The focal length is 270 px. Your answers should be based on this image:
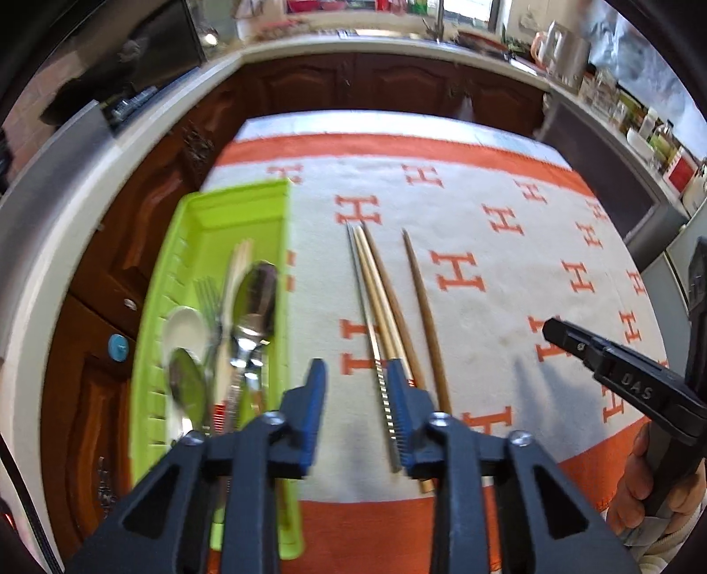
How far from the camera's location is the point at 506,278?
0.242m

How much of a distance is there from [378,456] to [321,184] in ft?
0.941

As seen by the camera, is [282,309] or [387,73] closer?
[282,309]

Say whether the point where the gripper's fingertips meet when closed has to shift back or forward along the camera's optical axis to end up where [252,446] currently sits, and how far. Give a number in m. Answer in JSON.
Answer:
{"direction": "back", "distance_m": 0.066}

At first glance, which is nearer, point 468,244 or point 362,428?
point 362,428

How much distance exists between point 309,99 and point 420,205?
0.734m

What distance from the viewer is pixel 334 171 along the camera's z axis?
1.033 feet

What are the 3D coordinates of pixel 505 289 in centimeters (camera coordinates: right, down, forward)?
(15.0, -1.0, 23.6)

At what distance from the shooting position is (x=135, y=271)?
0.317 meters

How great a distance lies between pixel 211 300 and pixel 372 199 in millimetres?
199

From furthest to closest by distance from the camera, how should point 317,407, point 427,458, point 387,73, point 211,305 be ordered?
point 387,73 → point 211,305 → point 317,407 → point 427,458

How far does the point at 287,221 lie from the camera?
210mm

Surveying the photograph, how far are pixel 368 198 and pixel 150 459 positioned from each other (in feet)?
1.062

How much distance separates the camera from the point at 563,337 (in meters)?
0.149

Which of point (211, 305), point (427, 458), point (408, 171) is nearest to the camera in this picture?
point (427, 458)

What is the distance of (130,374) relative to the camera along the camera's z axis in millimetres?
286

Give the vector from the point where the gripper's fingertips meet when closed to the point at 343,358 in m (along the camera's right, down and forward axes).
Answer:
(-0.007, 0.010, 0.075)

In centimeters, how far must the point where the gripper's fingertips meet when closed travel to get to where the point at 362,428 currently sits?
7.6

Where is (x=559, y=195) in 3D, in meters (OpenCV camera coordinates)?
(0.340, -0.171, 0.324)

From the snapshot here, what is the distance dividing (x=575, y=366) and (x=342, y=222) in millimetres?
283

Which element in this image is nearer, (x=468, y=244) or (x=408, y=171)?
(x=468, y=244)

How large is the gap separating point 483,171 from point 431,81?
636mm

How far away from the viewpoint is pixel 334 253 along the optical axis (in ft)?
0.829

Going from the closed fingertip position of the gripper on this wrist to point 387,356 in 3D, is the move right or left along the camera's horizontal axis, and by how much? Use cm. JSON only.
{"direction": "right", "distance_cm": 2.7}

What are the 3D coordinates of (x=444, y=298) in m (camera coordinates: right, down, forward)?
(0.081, -0.001, 0.231)

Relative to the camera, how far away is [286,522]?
137 mm

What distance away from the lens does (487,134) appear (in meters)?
0.410
